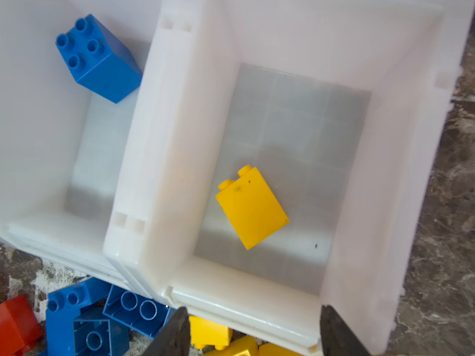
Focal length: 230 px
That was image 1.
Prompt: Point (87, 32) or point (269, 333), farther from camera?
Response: Point (87, 32), it's more distant.

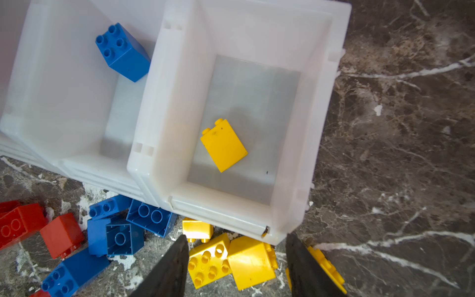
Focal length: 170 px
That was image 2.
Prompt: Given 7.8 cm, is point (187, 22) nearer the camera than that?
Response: no

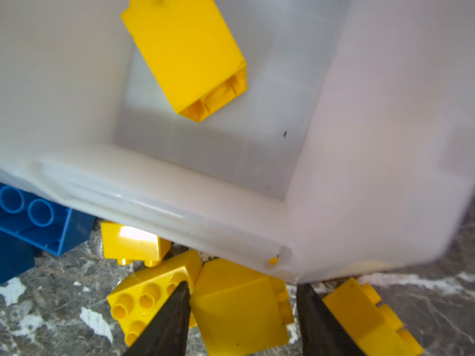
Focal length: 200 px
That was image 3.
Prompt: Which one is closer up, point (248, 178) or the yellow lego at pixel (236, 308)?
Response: The nearer one is the yellow lego at pixel (236, 308).

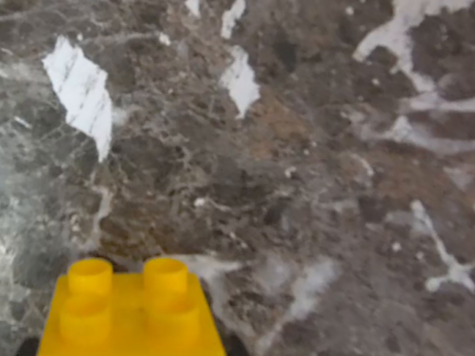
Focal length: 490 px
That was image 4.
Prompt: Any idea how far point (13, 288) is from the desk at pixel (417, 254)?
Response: approx 9.9 cm

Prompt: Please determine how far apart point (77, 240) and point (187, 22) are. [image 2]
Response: My estimate is 26.5 cm.

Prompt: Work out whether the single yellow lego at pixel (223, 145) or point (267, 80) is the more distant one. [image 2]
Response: Point (267, 80) is the more distant one.

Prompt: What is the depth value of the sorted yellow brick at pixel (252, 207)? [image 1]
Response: About 14.6 cm.

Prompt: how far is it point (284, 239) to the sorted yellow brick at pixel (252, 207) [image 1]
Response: About 4.3 cm, straight-line.

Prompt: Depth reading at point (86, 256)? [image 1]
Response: Approximately 15.5 cm.

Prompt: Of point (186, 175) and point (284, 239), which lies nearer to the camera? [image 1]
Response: It's point (186, 175).

